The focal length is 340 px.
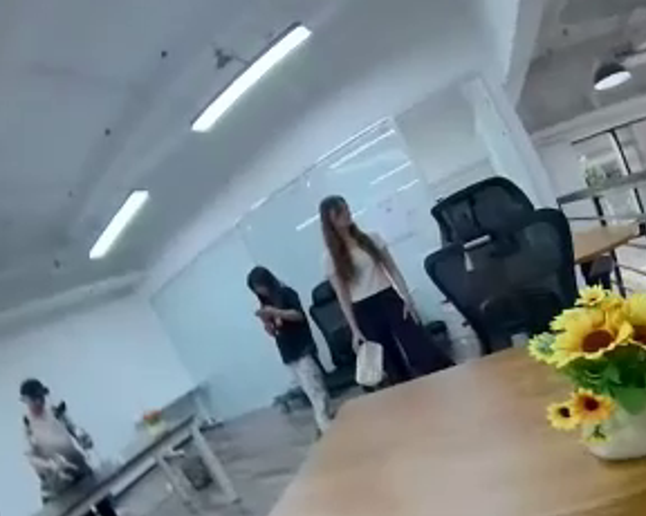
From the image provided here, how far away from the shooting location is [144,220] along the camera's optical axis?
15.042 ft

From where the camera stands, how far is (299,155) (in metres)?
3.884

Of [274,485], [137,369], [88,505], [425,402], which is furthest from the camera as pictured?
[137,369]

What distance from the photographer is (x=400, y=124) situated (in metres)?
3.542

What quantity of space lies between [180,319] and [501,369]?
4874 mm

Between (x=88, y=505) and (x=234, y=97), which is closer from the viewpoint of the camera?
(x=88, y=505)

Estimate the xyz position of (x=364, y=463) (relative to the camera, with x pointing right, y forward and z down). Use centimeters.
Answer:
(7.7, 50.3, 34.5)

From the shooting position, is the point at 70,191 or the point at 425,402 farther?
the point at 70,191

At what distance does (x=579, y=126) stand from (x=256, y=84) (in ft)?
15.366

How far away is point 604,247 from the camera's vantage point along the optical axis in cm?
124.6

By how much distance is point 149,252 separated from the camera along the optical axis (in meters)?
4.892

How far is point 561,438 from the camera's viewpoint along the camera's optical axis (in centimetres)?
34.0

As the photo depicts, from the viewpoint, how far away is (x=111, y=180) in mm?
3875

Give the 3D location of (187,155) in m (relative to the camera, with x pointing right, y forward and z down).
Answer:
(-1.571, 4.066, -1.281)

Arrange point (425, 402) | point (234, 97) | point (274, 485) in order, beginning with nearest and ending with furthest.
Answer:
point (425, 402), point (274, 485), point (234, 97)

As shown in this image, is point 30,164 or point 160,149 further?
point 160,149

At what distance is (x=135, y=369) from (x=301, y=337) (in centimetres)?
317.7

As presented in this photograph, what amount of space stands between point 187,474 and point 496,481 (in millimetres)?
3285

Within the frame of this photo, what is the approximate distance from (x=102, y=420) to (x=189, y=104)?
12.926 feet

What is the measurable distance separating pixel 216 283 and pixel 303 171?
181.9cm

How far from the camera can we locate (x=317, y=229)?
12.617 ft

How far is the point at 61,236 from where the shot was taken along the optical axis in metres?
4.203

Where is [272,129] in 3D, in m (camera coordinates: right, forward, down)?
(-0.547, 3.979, -1.474)
